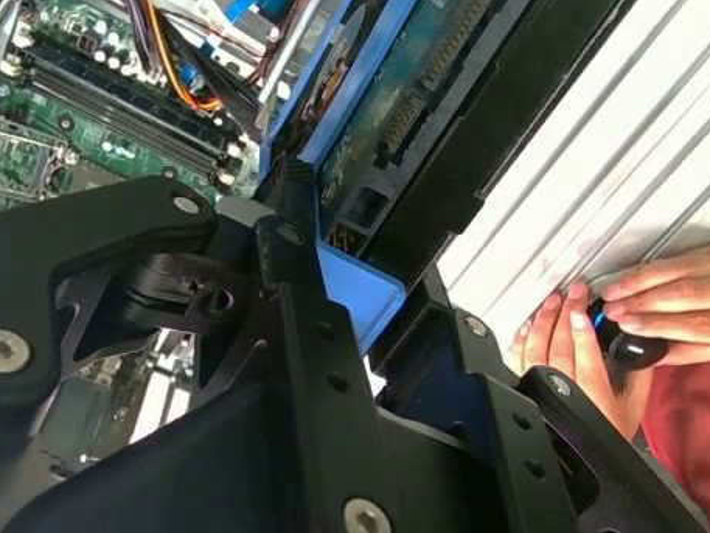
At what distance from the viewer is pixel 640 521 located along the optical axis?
0.332 ft

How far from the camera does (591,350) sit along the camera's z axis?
19.12 inches

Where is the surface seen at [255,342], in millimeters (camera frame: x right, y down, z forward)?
(-16, 12, 97)

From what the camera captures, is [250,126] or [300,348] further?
[250,126]

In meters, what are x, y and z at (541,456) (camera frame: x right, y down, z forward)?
(0.027, 0.028, 0.092)

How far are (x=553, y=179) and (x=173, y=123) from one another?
27.5 centimetres

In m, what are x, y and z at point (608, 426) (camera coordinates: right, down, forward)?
(0.047, 0.030, 0.118)

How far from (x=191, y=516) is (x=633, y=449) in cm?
8.2

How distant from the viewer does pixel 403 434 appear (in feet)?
0.301

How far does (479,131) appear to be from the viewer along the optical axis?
11.8 cm

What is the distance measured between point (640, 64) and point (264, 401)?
425 millimetres

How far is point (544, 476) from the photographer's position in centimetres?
8.9

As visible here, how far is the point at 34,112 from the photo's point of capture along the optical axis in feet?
1.284

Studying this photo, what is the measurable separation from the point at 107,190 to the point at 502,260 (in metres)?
0.425

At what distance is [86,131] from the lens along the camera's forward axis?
1.314 ft

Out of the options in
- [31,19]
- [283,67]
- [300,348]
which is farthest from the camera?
[31,19]

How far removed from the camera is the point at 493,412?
3.81 inches

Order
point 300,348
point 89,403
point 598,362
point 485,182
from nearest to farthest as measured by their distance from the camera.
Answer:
point 300,348 → point 485,182 → point 89,403 → point 598,362

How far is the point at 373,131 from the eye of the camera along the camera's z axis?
12.8 cm

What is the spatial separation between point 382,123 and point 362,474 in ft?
0.245

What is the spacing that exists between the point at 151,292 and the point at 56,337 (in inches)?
1.39

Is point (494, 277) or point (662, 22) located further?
point (494, 277)

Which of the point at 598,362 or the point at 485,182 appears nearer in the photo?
the point at 485,182
